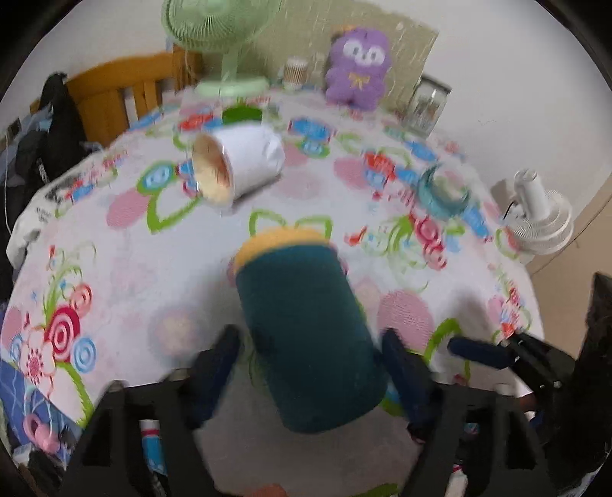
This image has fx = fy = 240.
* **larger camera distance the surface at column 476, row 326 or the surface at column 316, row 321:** the surface at column 476, row 326
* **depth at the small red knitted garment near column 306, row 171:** small red knitted garment not found
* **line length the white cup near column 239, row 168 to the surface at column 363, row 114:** 0.398 meters
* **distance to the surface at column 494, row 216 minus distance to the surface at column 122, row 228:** 0.150 meters
